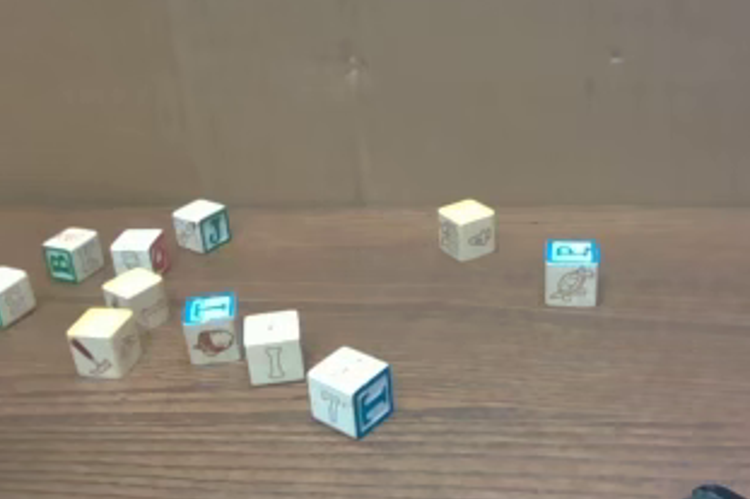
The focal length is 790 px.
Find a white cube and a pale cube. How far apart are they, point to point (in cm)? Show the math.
White cube: at (271, 331), depth: about 43.7 cm
Pale cube: at (104, 333), depth: about 45.6 cm
Gap across the image: about 9.8 cm
Depth gap = 45.6 - 43.7 = 1.9 cm
Distance = sqrt(gap across the image^2 + depth gap^2) = sqrt(9.8^2 + 1.9^2) = 10.0 cm
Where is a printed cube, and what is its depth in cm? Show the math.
Location: (350, 374)
Edge pixels: (350, 348), (350, 435)
Size in pixels = 435 - 348 = 87 px
Actual size: about 4.4 cm
Depth = focal length * actual size / size in pixels = 790 * 4.4 / 87 = 40.0 cm
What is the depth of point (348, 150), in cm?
63.9
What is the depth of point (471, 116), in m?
0.597
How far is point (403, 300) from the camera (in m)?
0.506
